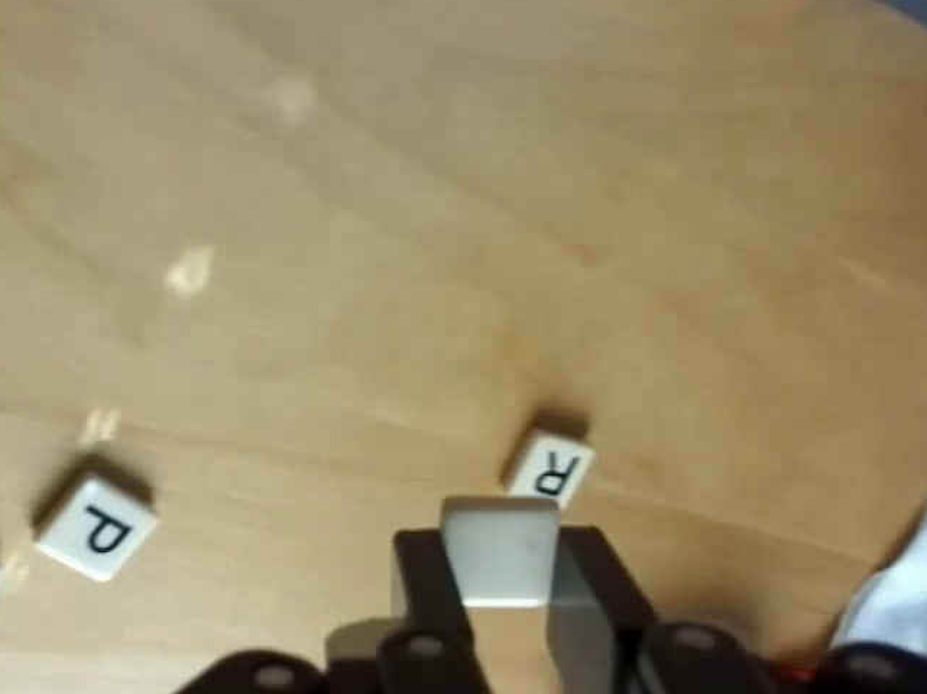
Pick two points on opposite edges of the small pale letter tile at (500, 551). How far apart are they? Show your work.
True span ≈ 1.8 cm
Edge pixels: (500, 496), (500, 607)
Span in the image = 607 - 496 = 111 px
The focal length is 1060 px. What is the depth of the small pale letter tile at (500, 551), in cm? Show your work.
Depth = focal length * true span / span in the image = 1060 * 1.8 / 111 = 17.2 cm
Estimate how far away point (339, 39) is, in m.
0.184
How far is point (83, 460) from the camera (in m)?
0.207
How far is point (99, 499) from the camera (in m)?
0.207
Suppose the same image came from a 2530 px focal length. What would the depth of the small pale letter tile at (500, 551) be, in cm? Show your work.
Depth = focal length * true span / span in the image = 2530 * 1.8 / 111 = 41.0 cm
